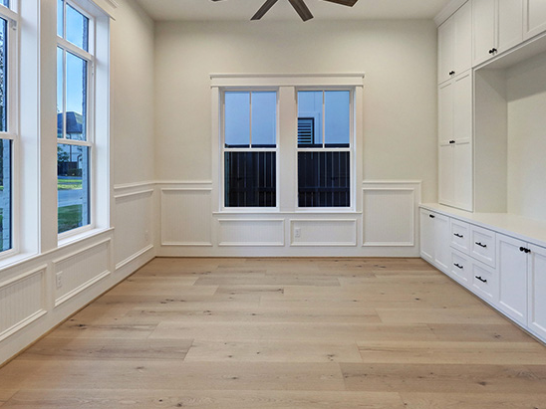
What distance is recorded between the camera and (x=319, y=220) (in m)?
4.94

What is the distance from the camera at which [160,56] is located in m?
4.81

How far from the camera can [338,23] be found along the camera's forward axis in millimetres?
4689

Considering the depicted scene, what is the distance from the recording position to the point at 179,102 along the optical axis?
486 centimetres

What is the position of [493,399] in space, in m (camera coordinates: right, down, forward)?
(1.11, 0.98, 1.94)

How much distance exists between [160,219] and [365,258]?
2.70m

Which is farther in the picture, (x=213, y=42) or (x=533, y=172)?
(x=213, y=42)

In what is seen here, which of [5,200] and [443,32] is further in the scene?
[443,32]

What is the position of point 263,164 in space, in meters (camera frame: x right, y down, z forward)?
(-0.12, -0.54, 5.02)

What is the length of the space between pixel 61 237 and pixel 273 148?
2.73m

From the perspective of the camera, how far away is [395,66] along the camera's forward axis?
4720 mm

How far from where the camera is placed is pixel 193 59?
4.80 m

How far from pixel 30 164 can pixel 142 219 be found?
2.00m

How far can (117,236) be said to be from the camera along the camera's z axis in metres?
3.88

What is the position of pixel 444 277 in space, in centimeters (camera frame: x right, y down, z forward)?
(185, 77, 408)

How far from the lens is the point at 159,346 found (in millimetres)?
2529

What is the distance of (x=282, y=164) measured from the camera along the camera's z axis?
16.2 ft

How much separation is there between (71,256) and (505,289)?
11.2 feet

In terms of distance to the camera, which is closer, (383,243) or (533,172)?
(533,172)

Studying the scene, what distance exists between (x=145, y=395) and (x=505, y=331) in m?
2.43

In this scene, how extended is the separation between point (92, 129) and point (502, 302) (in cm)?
383

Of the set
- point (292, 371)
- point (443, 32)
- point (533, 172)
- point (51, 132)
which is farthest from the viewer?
point (443, 32)

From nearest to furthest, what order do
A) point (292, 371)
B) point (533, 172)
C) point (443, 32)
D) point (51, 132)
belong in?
point (292, 371), point (51, 132), point (533, 172), point (443, 32)
